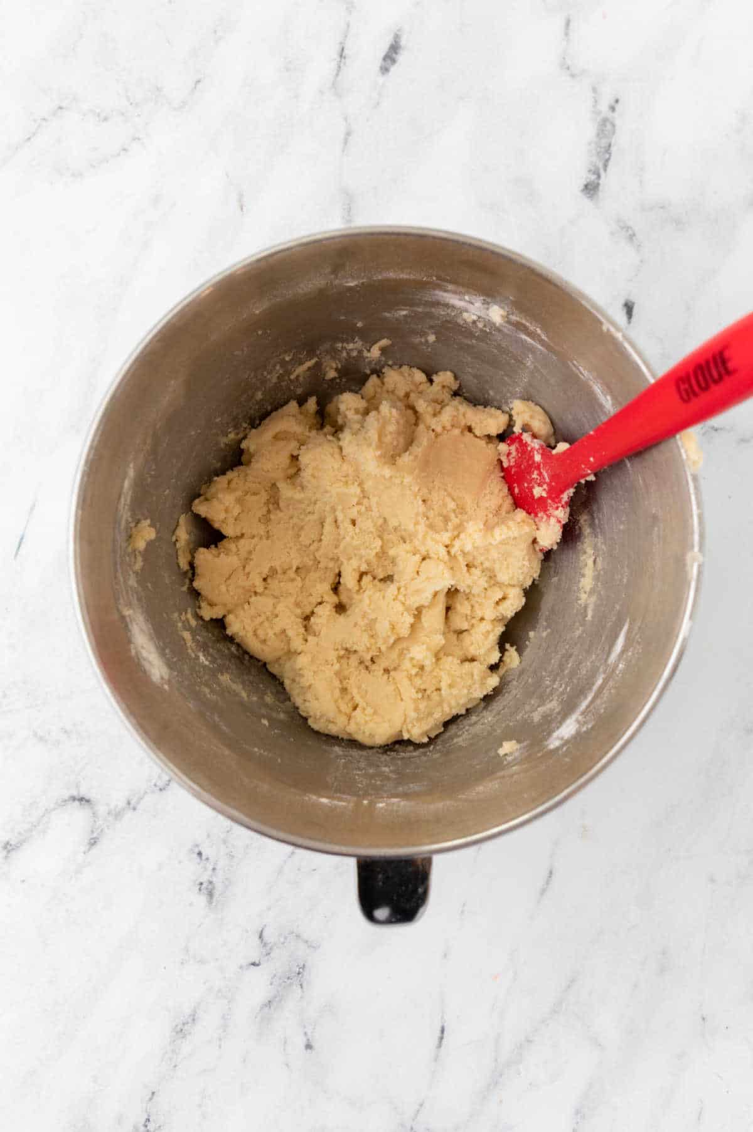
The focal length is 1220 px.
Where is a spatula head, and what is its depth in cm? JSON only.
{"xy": [536, 485], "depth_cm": 49.7}
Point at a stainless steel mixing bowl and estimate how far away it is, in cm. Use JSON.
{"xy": [554, 625], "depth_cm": 51.1}
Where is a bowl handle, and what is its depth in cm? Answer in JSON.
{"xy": [393, 888], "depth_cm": 45.6}
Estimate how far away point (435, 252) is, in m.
0.46
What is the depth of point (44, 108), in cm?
53.8
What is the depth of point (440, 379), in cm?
52.1
